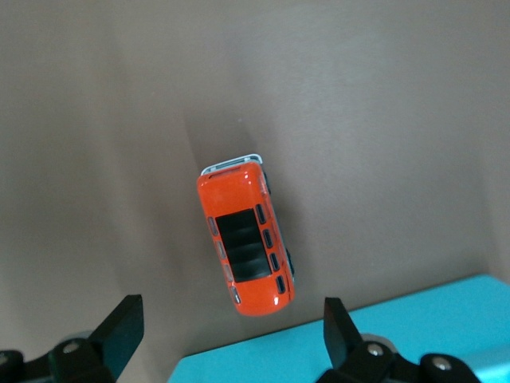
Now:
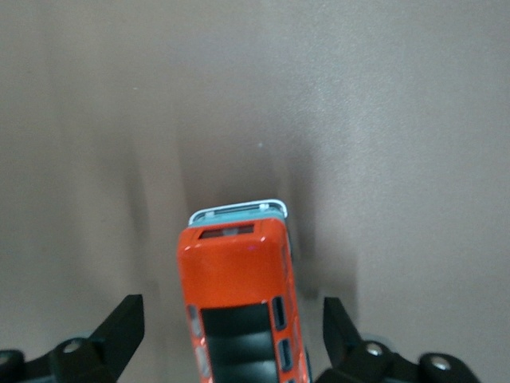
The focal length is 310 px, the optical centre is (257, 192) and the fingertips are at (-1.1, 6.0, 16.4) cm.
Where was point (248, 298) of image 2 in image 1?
[242, 207]
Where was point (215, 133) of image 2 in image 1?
[209, 116]
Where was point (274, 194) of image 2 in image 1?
[252, 151]
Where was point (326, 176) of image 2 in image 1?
[285, 135]
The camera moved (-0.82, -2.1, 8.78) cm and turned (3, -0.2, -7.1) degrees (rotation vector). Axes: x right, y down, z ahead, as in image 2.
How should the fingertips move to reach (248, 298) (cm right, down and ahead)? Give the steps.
Match in image 1: (242, 207)
Lens distortion: small
Without the rotation = (242, 207) rotated by (-3, 0.2, 7.1) degrees = (240, 221)
Disparity in y = 221 - 298 = -77 px
Pixels from centre = 221 - 192 = 29 px
Depth = (focal length * move down - pixels from centre * move ahead) / disparity = (310 * (-2.1) - 29 * 8.78) / (-77) = (-651 - 254.62) / (-77) = -905.62 / (-77) = 11.8 cm
Right of the camera = (x - centre x) * depth / focal length = (248 - 257) * 11.8 / 310 = -0.3 cm
Down from the camera = (y - centre y) * depth / focal length = (298 - 192) * 11.8 / 310 = 4.0 cm
Offset = (right, down, depth) - fingertips = (-0.3, 4.0, 11.8) - (-1.1, 6.0, 16.4) = (0.8, -2.0, -4.6) cm
If I closed now, would that point be between the fingertips? no
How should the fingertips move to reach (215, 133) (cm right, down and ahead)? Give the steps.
Match in image 1: (209, 116)
Lens distortion: small
Without the rotation = (209, 116) rotated by (-3, 0.2, 7.1) degrees = (219, 128)
Disparity in y = 128 - 133 = -5 px, too small to triangulate
Estimated depth ~ 16.2 cm
Right of the camera = (x - centre x) * depth / focal length = (215 - 257) * 16.2 / 310 = -2.2 cm
Down from the camera = (y - centre y) * depth / focal length = (133 - 192) * 16.2 / 310 = -3.1 cm
Offset = (right, down, depth) - fingertips = (-2.2, -3.1, 16.2) - (-1.1, 6.0, 16.4) = (-1.1, -9.1, -0.2) cm
If I closed now, would that point be between the fingertips? no
